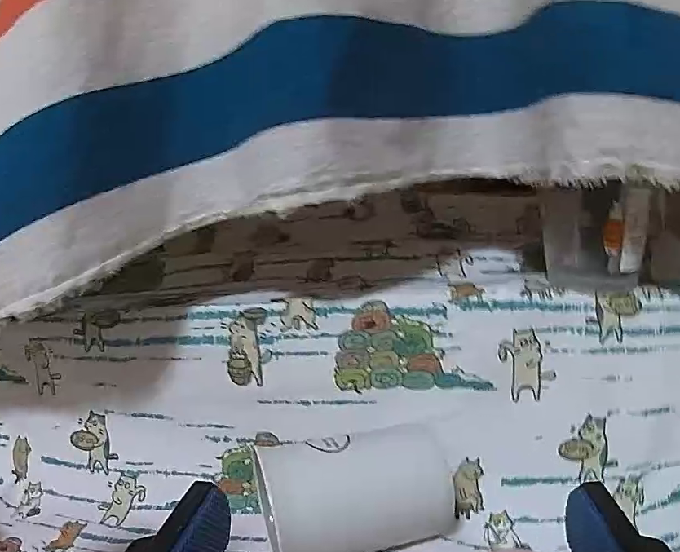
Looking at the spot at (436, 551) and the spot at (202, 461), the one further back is the spot at (202, 461).
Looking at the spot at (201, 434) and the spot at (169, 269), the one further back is the spot at (169, 269).
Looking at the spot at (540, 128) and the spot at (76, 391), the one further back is the spot at (76, 391).
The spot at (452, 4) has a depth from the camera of 33.3 cm.
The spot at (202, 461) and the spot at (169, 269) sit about 18.9 cm from each other.
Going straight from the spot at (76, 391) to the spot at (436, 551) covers 31.4 cm.
